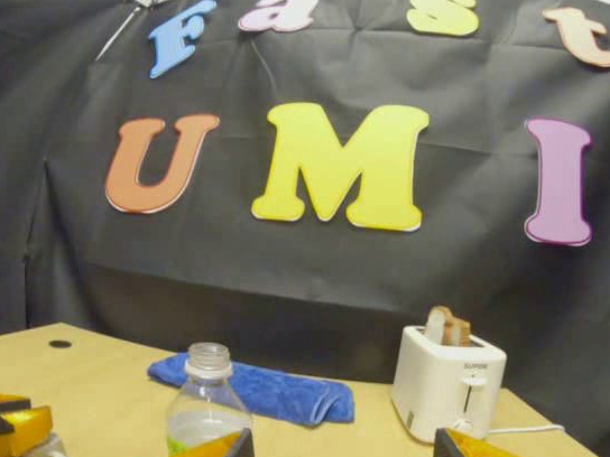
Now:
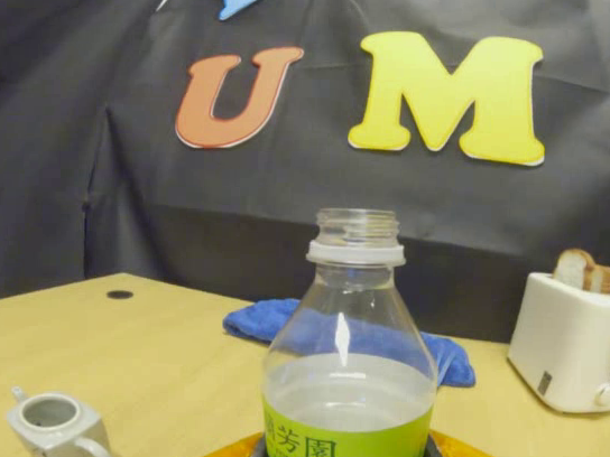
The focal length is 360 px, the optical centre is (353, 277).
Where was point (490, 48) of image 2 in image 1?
[381, 117]
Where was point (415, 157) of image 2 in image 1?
[308, 226]
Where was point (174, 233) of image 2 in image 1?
[104, 289]
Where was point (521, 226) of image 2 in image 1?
[399, 286]
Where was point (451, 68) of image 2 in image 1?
[343, 140]
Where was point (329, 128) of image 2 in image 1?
[236, 197]
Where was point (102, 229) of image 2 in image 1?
[41, 280]
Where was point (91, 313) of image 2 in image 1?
[35, 359]
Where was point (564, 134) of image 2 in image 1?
[442, 199]
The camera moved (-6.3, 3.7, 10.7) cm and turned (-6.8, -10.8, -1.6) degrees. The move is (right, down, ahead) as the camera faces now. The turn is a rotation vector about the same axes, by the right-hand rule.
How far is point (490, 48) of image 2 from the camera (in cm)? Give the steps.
Match in image 1: (381, 117)
Lens distortion: too large to triangulate
Depth by eye ≈ 52.3 cm
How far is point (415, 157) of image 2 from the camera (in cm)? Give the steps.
Match in image 1: (308, 226)
Lens distortion: too large to triangulate
Depth by eye ≈ 59.3 cm
